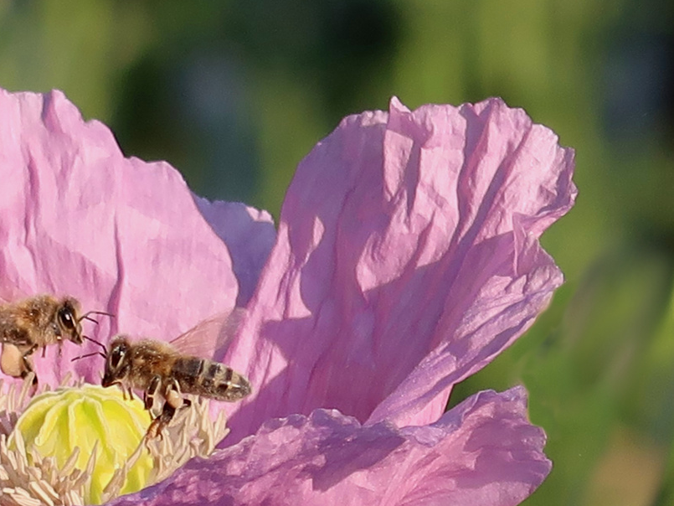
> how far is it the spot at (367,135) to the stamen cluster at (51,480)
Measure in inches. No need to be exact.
2 inches
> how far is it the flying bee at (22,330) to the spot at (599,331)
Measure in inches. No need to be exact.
2 inches
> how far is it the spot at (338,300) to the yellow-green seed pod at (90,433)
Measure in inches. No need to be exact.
1 inch
